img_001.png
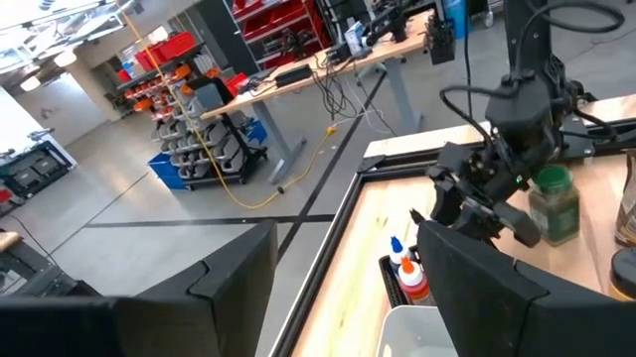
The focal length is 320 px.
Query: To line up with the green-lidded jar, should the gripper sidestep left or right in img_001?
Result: right
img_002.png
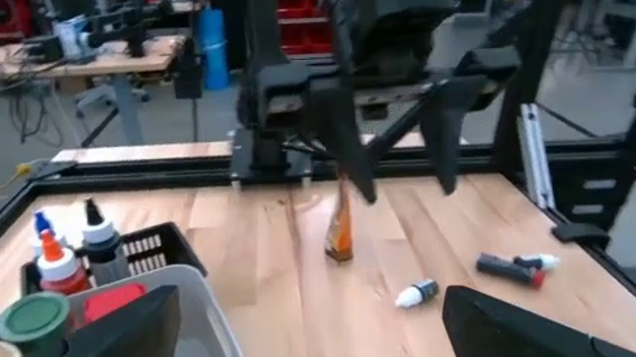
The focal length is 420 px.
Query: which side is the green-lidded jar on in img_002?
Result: left
